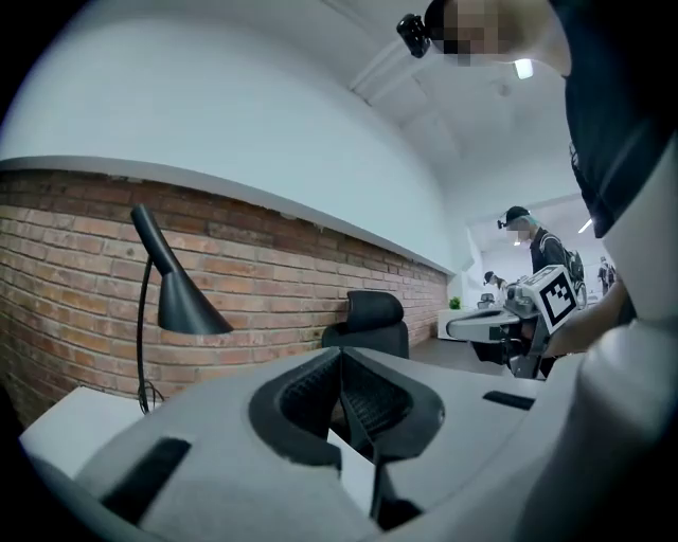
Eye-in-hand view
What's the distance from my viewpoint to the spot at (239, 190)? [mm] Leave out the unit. 416
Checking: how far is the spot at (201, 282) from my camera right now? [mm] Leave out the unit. 406
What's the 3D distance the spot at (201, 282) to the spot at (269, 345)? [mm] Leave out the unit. 308
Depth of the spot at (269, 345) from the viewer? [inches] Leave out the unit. 20.1
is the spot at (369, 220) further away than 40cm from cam yes
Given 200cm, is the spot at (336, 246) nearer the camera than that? yes
